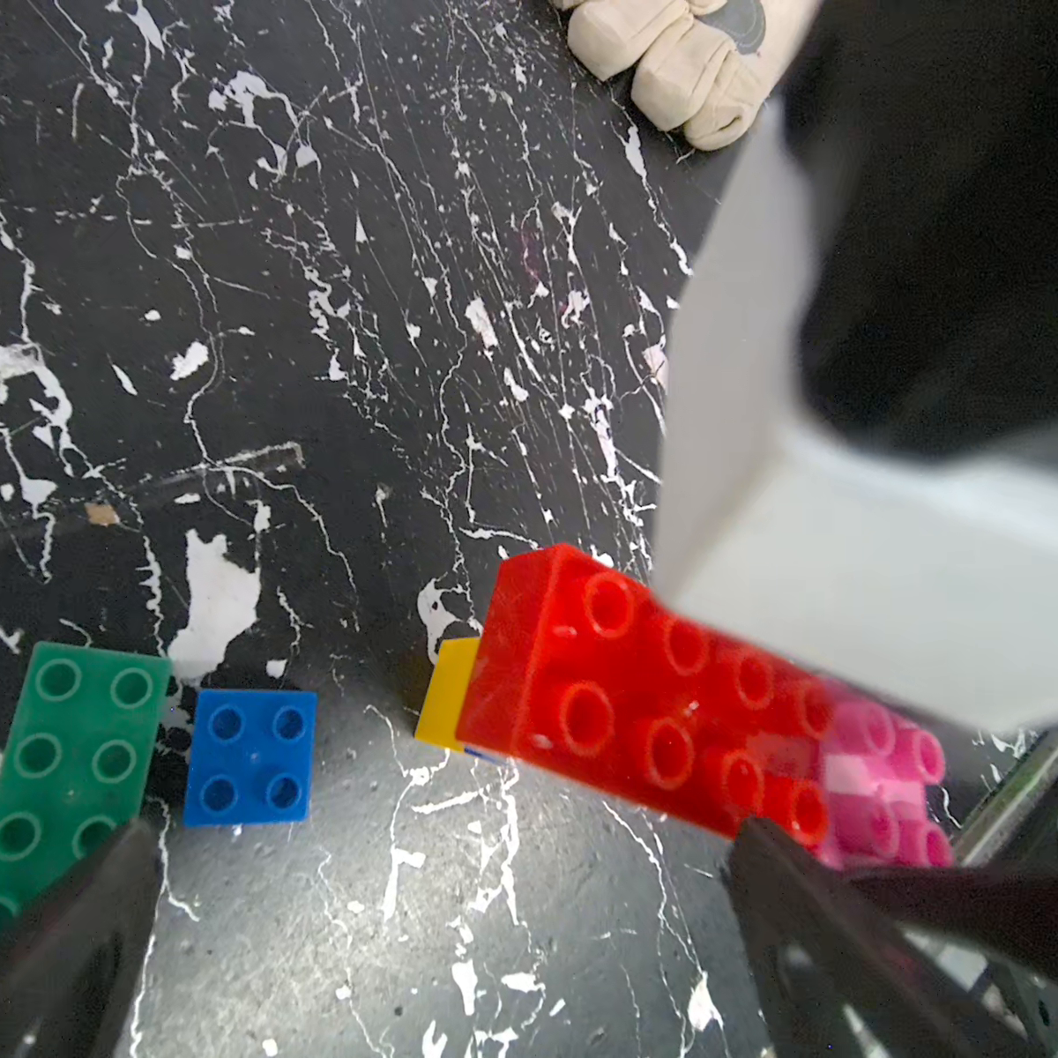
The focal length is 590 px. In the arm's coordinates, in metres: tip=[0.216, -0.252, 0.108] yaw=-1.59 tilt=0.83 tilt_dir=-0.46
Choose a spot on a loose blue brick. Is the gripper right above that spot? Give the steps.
Loose blue brick: pixel (253, 760)
Going straight down, the gripper lands at: (315, 776)
Offset right in the picture ~ -0.021 m
Offset up in the picture ~ 0.007 m
Picture right, in the arm's axes = (cos(yaw), sin(yaw)) = (cos(-1.59), sin(-1.59)) = (-0.019, -1.000)
Picture up, in the arm's axes = (-sin(yaw), cos(yaw)) = (1.000, -0.019)
Move = offset right * picture right + offset up * picture up = -0.021 * (-0.019, -1.000) + 0.007 * (1.000, -0.019) = (0.007, 0.021) m
New position = tip + move = (0.216, -0.252) + (0.007, 0.021) = (0.223, -0.231) m
Length of the move = sqrt(0.007**2 + 0.021**2) = 0.022 m
Lined up (within 0.02 m)? 0.022 >= 0.02, so no
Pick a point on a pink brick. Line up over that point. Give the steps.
Pink brick: pixel (888, 786)
Going straight down, the gripper lands at: (315, 776)
Offset right in the picture ~ 0.076 m
Offset up in the picture ~ 0.006 m
Picture right, in the arm's axes = (cos(yaw), sin(yaw)) = (cos(-1.59), sin(-1.59)) = (-0.019, -1.000)
Picture up, in the arm's axes = (-sin(yaw), cos(yaw)) = (1.000, -0.019)
Move = offset right * picture right + offset up * picture up = 0.076 * (-0.019, -1.000) + 0.006 * (1.000, -0.019) = (0.005, -0.076) m
New position = tip + move = (0.216, -0.252) + (0.005, -0.076) = (0.221, -0.328) m
Length of the move = sqrt(0.005**2 + (-0.076)**2) = 0.076 m
Lined up before the move (within 0.02 m)? 0.076 >= 0.02, so no
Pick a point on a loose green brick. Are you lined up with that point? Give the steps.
Loose green brick: pixel (59, 769)
Going straight down, the gripper lands at: (315, 776)
Offset right in the picture ~ -0.065 m
Offset up in the picture ~ 0.007 m
Picture right, in the arm's axes = (cos(yaw), sin(yaw)) = (cos(-1.59), sin(-1.59)) = (-0.019, -1.000)
Picture up, in the arm's axes = (-sin(yaw), cos(yaw)) = (1.000, -0.019)
Move = offset right * picture right + offset up * picture up = -0.065 * (-0.019, -1.000) + 0.007 * (1.000, -0.019) = (0.008, 0.065) m
New position = tip + move = (0.216, -0.252) + (0.008, 0.065) = (0.224, -0.187) m
Length of the move = sqrt(0.008**2 + 0.065**2) = 0.065 m
Lined up (within 0.02 m)? 0.065 >= 0.02, so no
